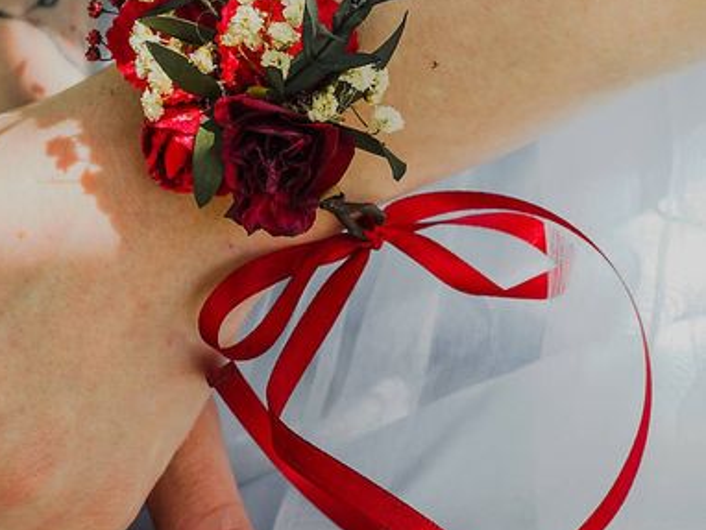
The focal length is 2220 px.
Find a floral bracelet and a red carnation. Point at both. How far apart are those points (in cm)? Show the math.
Floral bracelet: at (233, 54), depth ≈ 53.0 cm
Red carnation: at (278, 163), depth ≈ 52.2 cm
Offset across the image ≈ 2.8 cm
Depth offset = 53.0 - 52.2 = 0.8 cm
Distance = √(offset across the image² + depth offset²) = √(2.8² + 0.8²) = 2.9 cm
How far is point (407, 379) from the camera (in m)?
0.601
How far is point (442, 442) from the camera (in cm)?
58.6
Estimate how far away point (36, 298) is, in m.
0.559
